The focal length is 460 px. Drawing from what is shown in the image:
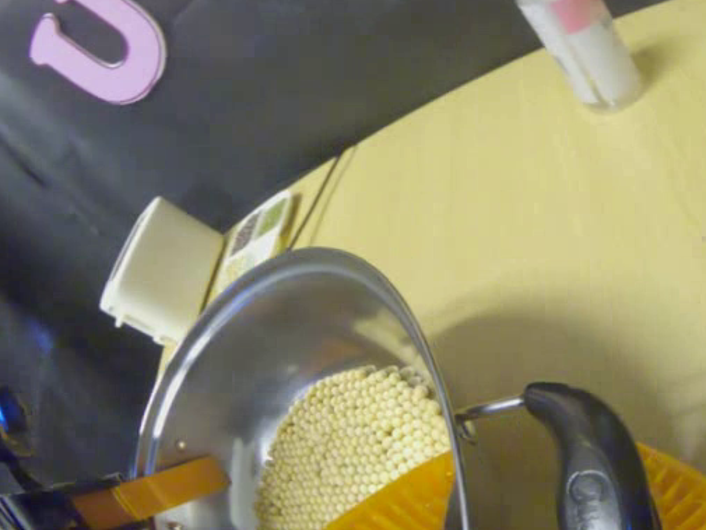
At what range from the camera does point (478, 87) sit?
48.6cm

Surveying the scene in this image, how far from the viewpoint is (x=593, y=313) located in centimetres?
24.2

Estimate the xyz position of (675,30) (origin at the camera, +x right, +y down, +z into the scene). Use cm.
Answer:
(28.6, -27.4, 30.0)

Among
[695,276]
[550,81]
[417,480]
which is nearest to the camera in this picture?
[417,480]

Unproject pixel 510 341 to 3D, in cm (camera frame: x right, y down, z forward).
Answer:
(10.2, 5.9, 27.9)

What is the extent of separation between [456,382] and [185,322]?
1.790ft

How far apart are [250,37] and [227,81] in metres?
0.09

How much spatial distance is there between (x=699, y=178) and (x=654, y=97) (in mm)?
114

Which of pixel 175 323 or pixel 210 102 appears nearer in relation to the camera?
pixel 210 102

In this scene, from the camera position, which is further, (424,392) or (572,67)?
(572,67)

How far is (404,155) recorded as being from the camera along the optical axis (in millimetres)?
514

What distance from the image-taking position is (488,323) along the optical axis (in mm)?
301

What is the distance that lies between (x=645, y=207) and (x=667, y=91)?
5.45 inches

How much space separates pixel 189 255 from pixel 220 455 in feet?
1.73

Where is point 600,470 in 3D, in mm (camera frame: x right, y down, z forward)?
(50, 54, 80)

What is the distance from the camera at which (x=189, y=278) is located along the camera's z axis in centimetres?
73.9

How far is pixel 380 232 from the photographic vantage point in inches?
18.21

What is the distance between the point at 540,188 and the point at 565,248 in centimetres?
7.4

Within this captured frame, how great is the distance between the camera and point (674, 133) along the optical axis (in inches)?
9.98

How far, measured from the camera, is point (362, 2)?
17.13 inches

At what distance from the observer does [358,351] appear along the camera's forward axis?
24.6cm

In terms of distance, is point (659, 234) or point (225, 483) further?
point (225, 483)

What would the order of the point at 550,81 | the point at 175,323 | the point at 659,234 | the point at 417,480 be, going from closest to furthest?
the point at 417,480, the point at 659,234, the point at 550,81, the point at 175,323
